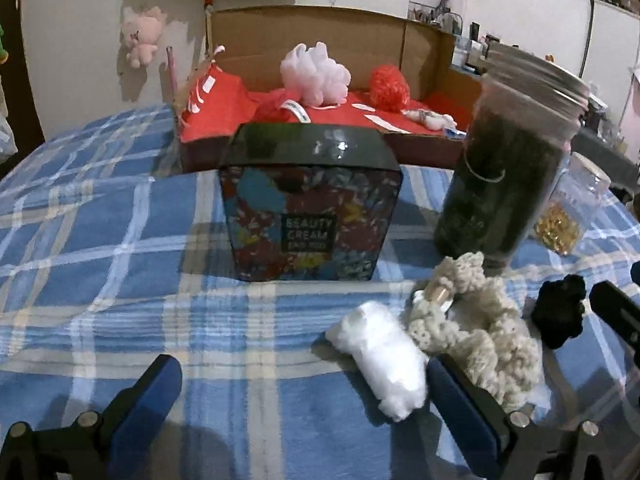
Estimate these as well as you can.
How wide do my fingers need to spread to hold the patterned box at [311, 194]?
6.7 centimetres.
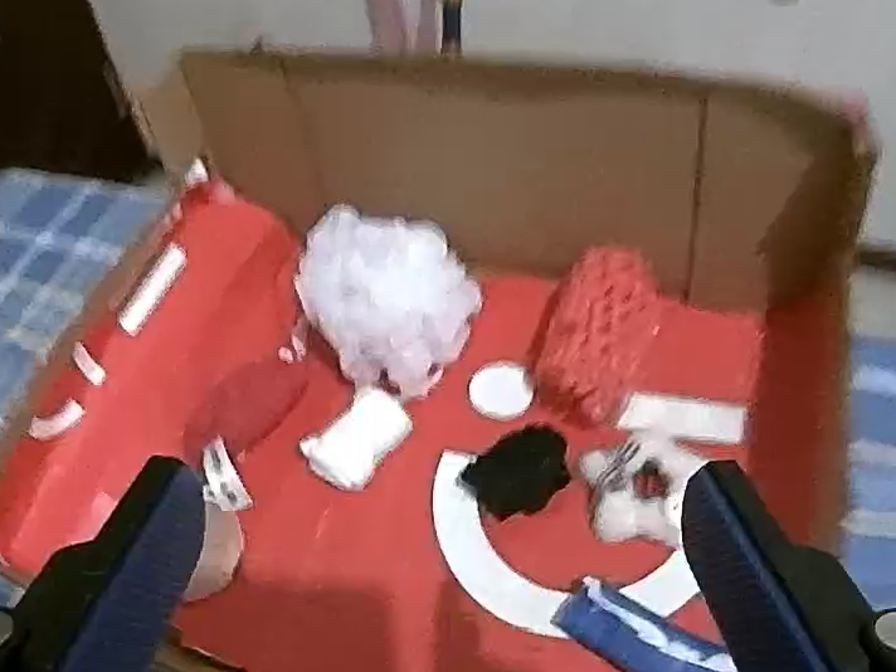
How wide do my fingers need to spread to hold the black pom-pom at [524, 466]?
4.5 centimetres.
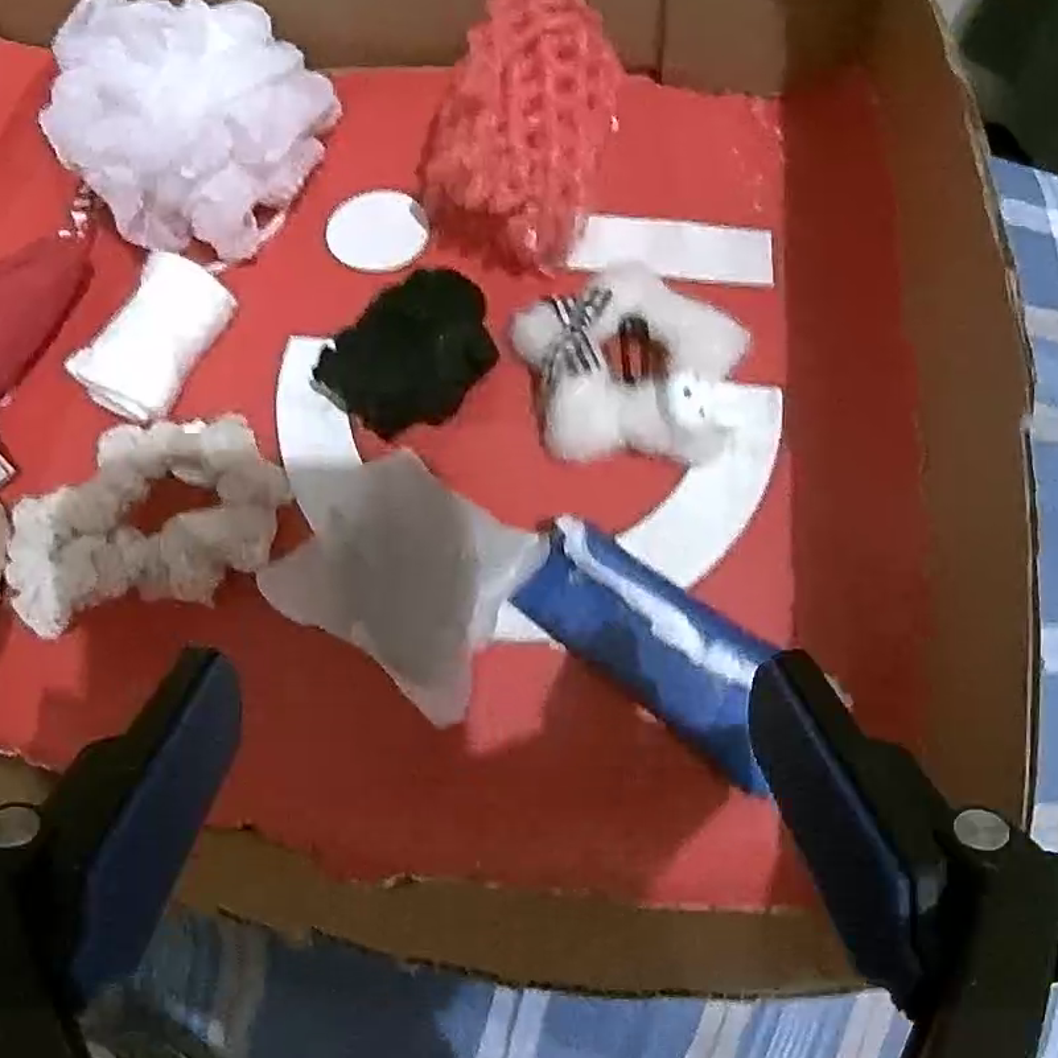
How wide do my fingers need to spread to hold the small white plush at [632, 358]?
5.5 centimetres.
